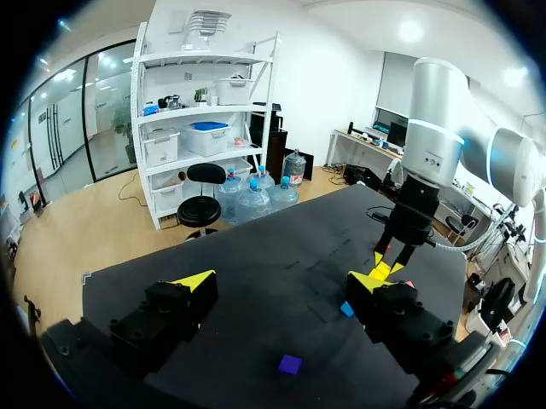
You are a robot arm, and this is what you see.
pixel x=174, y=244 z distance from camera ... 1.28m
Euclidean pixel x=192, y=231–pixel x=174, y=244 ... 0.20m
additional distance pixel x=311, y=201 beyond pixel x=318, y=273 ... 0.26m
